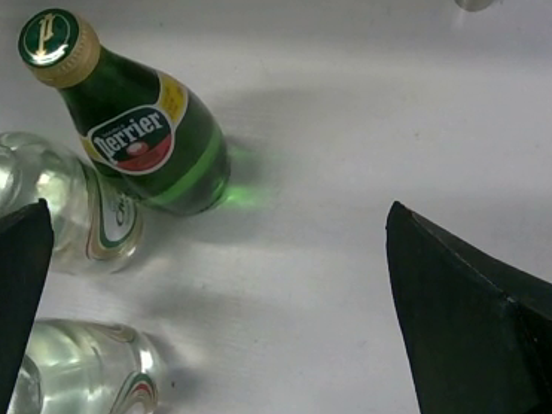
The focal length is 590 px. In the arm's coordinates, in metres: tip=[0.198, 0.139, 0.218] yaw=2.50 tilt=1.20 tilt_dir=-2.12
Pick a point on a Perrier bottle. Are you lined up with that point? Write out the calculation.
Perrier bottle: pixel (151, 136)
Spot straight below the gripper: (315, 287)
Error right in the image ~ -0.060 m
Error up in the image ~ 0.060 m
Image right, in the arm's axes = (cos(yaw), sin(yaw)) = (cos(2.50), sin(2.50)) = (-0.801, 0.598)
Image up, in the arm's axes = (-sin(yaw), cos(yaw)) = (-0.598, -0.801)
Move = error right * image right + error up * image up = -0.060 * (-0.801, 0.598) + 0.060 * (-0.598, -0.801) = (0.012, -0.084) m
Goal = tip + move = (0.198, 0.139) + (0.012, -0.084) = (0.210, 0.055) m
Distance to move = sqrt(0.012**2 + (-0.084)**2) = 0.085 m
Lined up (within 0.02 m)? 0.085 >= 0.02, so no
